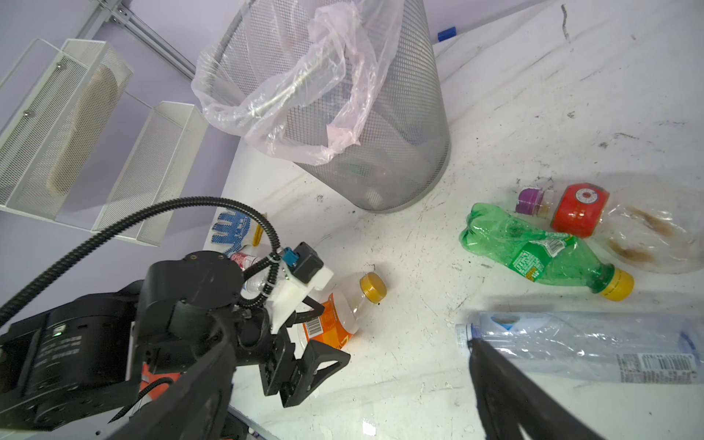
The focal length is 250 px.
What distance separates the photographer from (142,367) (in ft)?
0.658

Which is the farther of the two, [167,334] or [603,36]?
[603,36]

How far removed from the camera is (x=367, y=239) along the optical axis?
433mm

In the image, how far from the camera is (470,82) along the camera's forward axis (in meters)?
0.433

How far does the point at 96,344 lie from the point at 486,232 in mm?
370

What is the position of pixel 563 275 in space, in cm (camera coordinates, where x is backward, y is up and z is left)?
(-25.7, -6.1, -22.4)

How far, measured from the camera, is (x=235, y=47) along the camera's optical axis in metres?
0.331

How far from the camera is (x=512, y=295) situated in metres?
0.299

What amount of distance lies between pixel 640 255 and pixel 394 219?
0.278m

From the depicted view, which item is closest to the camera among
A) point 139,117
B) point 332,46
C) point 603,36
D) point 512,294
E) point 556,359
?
point 332,46

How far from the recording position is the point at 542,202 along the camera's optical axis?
28.4 centimetres

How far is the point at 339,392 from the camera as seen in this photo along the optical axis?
366 millimetres

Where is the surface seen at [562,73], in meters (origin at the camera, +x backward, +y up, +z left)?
(-0.357, 0.188, -0.310)

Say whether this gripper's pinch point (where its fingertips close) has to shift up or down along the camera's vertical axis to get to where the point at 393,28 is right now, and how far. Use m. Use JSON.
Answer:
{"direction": "up", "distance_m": 0.181}

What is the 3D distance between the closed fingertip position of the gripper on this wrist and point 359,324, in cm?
31.4

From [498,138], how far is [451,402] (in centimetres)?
34.2

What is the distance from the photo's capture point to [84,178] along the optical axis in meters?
0.549

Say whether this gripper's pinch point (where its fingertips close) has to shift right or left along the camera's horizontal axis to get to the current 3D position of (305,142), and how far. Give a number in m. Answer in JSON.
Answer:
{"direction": "left", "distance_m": 0.037}

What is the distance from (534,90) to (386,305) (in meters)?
0.376

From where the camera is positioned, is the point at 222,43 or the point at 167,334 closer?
the point at 167,334

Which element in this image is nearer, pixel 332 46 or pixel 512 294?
pixel 332 46

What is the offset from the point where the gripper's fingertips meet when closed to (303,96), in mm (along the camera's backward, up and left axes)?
(-84, 129, 31)

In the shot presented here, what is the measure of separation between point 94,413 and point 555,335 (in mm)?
394

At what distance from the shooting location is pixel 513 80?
393 millimetres

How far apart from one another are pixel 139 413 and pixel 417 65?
0.943 feet

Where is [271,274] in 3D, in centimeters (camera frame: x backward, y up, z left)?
(-27.5, -6.4, 8.5)

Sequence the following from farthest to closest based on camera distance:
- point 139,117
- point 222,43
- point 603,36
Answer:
point 139,117
point 603,36
point 222,43
